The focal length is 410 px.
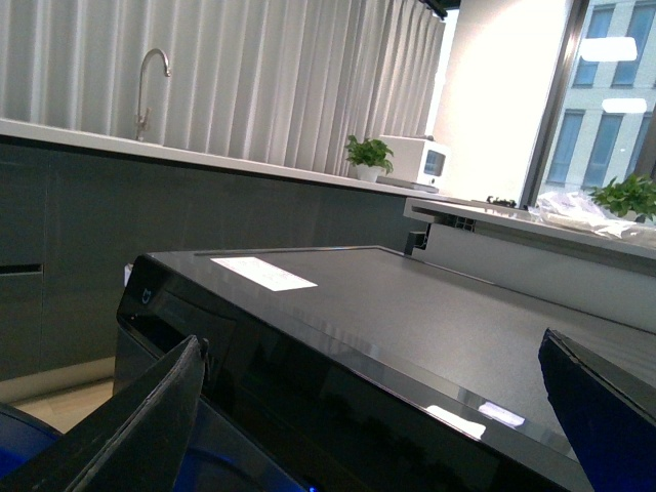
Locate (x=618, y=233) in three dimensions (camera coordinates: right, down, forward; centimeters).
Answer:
(49.5, -3.0, 68.9)

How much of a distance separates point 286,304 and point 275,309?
26 millimetres

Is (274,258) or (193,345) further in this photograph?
(274,258)

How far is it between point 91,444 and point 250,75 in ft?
6.352

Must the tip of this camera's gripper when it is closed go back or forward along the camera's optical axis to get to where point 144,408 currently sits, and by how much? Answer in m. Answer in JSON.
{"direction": "back", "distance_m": 0.026}

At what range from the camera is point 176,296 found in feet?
1.424

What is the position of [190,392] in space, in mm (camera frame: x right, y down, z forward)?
(-31, 32, 92)

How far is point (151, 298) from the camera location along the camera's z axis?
46.1cm

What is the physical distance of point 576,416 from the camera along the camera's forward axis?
87mm

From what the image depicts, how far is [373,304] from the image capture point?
49.7 cm

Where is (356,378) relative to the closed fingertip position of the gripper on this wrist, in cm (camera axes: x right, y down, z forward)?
(1.2, 6.9, 19.3)

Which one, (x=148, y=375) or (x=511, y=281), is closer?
(x=148, y=375)

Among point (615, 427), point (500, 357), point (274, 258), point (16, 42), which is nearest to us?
point (615, 427)

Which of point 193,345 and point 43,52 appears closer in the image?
point 193,345

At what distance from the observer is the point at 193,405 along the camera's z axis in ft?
0.311

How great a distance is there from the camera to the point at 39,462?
6.3 centimetres

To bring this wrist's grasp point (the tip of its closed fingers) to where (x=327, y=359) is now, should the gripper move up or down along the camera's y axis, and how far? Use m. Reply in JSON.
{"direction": "down", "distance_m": 0.060}

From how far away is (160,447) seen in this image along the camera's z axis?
0.262 ft

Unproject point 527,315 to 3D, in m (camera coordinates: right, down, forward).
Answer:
(0.306, 0.099, 0.624)

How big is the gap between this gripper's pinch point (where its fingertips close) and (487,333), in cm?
42.9

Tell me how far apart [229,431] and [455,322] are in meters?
0.290

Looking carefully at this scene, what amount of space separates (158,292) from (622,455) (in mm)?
452

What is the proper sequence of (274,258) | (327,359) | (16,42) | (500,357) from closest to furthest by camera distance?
(327,359) → (500,357) → (274,258) → (16,42)

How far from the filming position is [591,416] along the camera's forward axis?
0.270ft

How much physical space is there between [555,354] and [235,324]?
31.6 centimetres

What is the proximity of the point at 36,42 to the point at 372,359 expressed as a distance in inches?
56.61

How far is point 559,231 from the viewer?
0.737m
